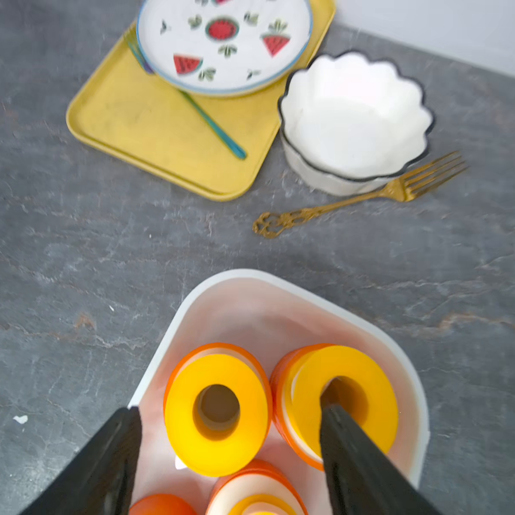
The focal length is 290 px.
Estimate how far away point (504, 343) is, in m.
0.240
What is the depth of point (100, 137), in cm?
31.6
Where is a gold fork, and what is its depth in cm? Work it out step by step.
Location: (361, 201)
Opposite edges: (255, 233), (466, 165)
Size in the image = √((466 - 255)² + (233 - 165)²) = 222 px
Physical size ≈ 22.7 cm
Depth = focal length · physical size / size in the image = 290 · 22.7 / 222 = 29.7 cm
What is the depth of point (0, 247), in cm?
28.2
